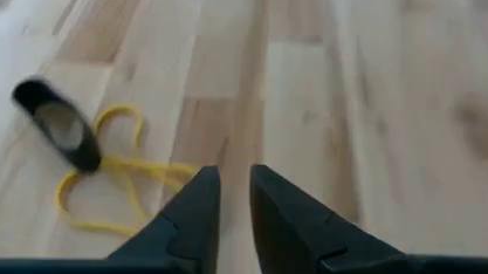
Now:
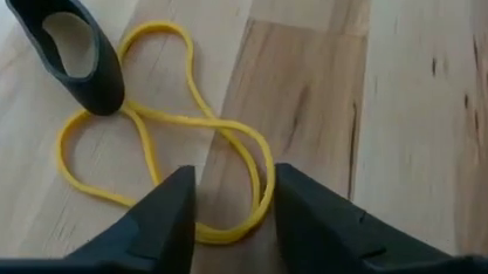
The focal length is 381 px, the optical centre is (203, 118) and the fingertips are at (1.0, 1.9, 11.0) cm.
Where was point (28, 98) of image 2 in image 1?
[30, 167]
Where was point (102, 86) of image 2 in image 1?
[89, 149]
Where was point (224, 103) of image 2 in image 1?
[170, 159]
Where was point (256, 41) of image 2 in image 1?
[189, 112]
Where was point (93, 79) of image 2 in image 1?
[82, 145]
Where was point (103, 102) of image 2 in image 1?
[89, 161]
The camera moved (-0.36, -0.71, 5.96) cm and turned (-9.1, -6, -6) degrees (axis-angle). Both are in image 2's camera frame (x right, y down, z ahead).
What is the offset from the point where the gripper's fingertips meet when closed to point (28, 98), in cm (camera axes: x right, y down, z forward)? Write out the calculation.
Same point in image 1: (30, 167)
Lens distortion: small
Corrected for the turn = (30, 167) rotated by (9.1, 6, 6) degrees = (76, 90)
Disparity in x = 76 - 28 = 48 px
Pixels from centre = 76 - 203 = -127 px
Depth = (focal length × move right - pixels from centre × move ahead) / disparity = (381 × (-0.36) - (-127) × 5.96) / 48 = (-137.16 - (-756.92)) / 48 = 619.76 / 48 = 12.9 cm
Right of the camera = (x - centre x) × depth / focal length = (28 - 203) × 12.9 / 381 = -5.9 cm
Down from the camera = (y - centre y) × depth / focal length = (98 - 118) × 12.9 / 381 = -0.7 cm
Offset = (right, down, depth) - fingertips = (-5.9, -0.7, 12.9) - (1.0, 1.9, 11.0) = (-6.9, -2.6, 1.9) cm
Between the fingers? no
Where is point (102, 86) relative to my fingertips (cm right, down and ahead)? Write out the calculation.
Same point in image 1: (89, 149)
Lens distortion: small, but the parallax is too slight for a reliable depth
Estimated depth ≈ 11.5 cm
Right of the camera = (x - centre x) × depth / focal length = (102 - 203) × 11.5 / 381 = -3.0 cm
Down from the camera = (y - centre y) × depth / focal length = (86 - 118) × 11.5 / 381 = -1.0 cm
Offset = (right, down, depth) - fingertips = (-3.0, -1.0, 11.5) - (1.0, 1.9, 11.0) = (-4.0, -2.9, 0.5) cm
Between the fingers? no
